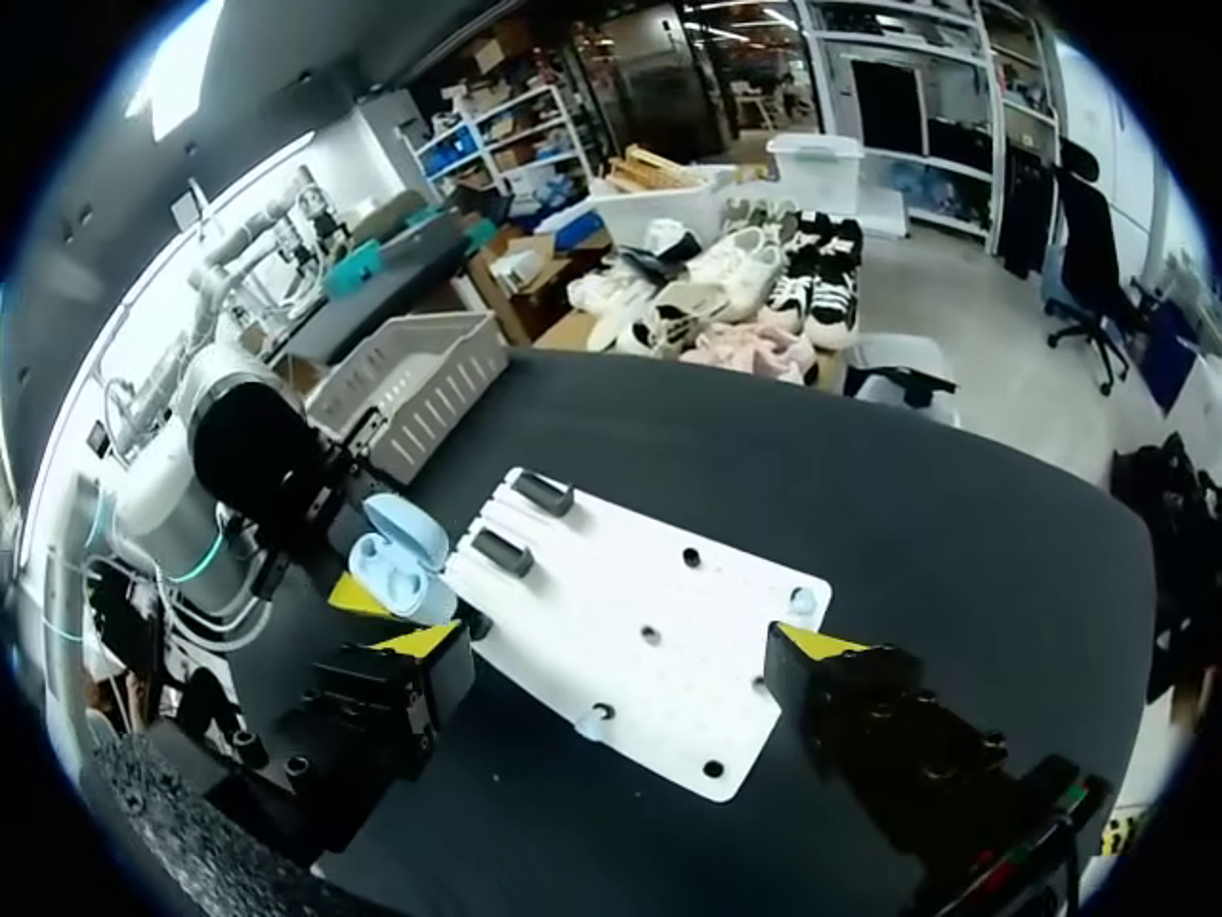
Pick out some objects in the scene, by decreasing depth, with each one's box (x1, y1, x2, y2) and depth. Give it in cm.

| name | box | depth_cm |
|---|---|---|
| cardboard box | [495, 143, 537, 170] | 275.0 |
| white plastic bin | [590, 176, 722, 246] | 100.0 |
| white shoe | [687, 227, 766, 285] | 80.4 |
| white shoe | [718, 245, 785, 323] | 77.9 |
| white shoe | [615, 281, 726, 359] | 70.7 |
| black sneaker | [804, 252, 857, 350] | 65.7 |
| white plastic basket | [307, 313, 508, 483] | 60.3 |
| white board | [445, 470, 831, 802] | 25.3 |

